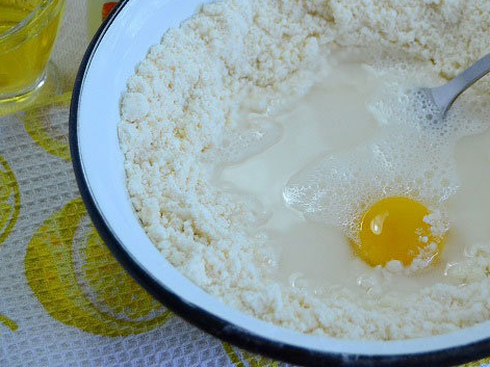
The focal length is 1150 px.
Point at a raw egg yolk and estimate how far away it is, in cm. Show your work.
Position in the image: (396, 232)
Edges: (360, 231), (441, 238)
Apparent span = √((441 − 360)² + (238 − 231)²) = 81 px
True span ≈ 3.1 cm
Depth = focal length × true span ÷ apparent span = 1150 × 3.1 ÷ 81 = 44.0 cm
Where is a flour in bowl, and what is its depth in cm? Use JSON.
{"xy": [343, 145], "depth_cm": 47.1}
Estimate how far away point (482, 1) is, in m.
0.486
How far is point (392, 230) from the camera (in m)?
0.443
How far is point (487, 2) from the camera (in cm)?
48.6
